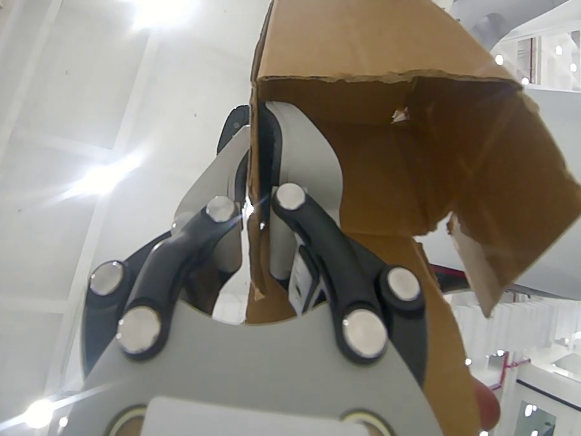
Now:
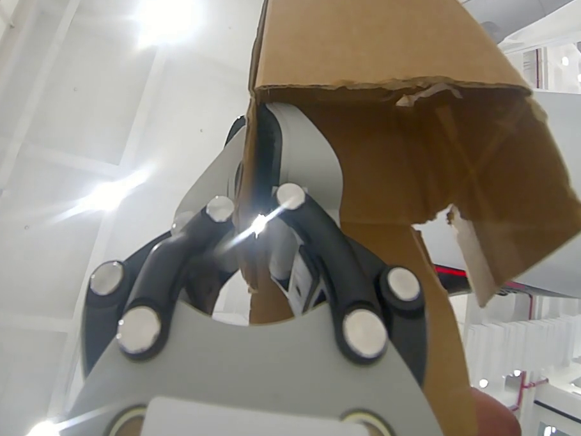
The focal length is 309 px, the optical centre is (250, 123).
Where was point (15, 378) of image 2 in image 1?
[12, 359]
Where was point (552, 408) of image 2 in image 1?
[534, 387]
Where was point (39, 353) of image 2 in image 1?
[35, 334]
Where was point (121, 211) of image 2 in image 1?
[115, 195]
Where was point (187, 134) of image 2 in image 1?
[181, 119]
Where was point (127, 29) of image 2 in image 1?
[120, 11]
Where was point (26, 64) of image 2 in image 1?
[16, 46]
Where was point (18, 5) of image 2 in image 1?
out of view
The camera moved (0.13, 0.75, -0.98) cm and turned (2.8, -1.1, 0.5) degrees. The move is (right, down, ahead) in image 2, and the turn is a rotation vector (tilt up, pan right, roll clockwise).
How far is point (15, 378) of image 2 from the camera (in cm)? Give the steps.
Match in image 1: (12, 359)
Lens distortion: too large to triangulate
Depth ~ 343.5 cm
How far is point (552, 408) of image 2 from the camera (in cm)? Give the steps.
Match in image 1: (534, 387)
Lens distortion: too large to triangulate
Depth ~ 388.4 cm
